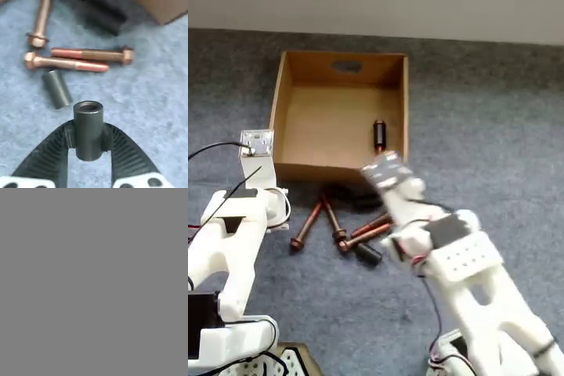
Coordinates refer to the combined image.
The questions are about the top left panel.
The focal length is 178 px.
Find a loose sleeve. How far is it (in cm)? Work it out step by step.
Pixel: (57, 88)
Opposite edges: (49, 71), (65, 106)
Size in pixels = sqrt((65 - 49)^2 + (106 - 71)^2) = 38 px
Physical size ≈ 3.6 cm
Depth = focal length * physical size / size in pixels = 178 * 3.6 / 38 = 16.9 cm
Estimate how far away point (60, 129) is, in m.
0.11
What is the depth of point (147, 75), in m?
0.19
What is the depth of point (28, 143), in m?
0.19
